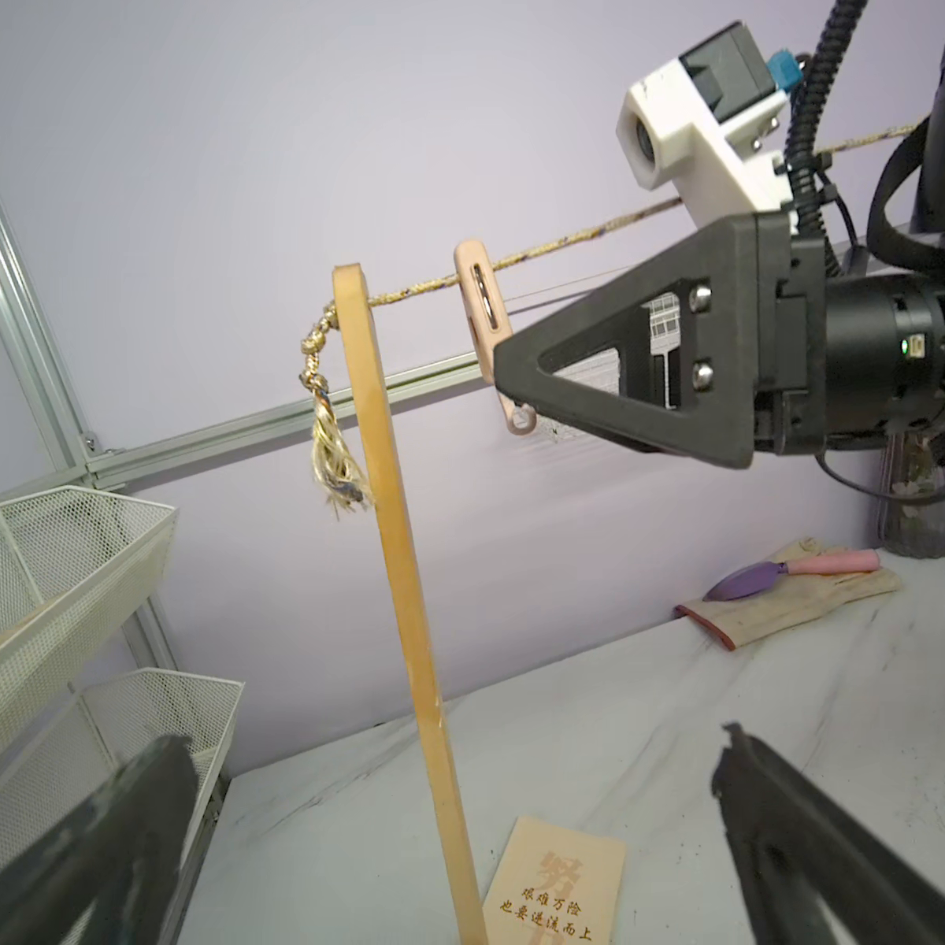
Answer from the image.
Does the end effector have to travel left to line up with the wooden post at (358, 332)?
yes
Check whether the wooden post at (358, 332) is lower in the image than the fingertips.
No.
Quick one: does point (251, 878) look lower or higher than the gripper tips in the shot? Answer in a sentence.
In the shot, point (251, 878) appears lower than the gripper tips.
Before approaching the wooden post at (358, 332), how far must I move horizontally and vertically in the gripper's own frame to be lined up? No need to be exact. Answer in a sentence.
The sideways and vertical offset from the gripper's axis to the wooden post at (358, 332) is 4 centimeters left and 4 centimeters up.
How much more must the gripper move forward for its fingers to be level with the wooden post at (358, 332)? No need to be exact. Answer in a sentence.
The forward distance from the fingertips along the tool axis to the wooden post at (358, 332) is 15 centimeters.
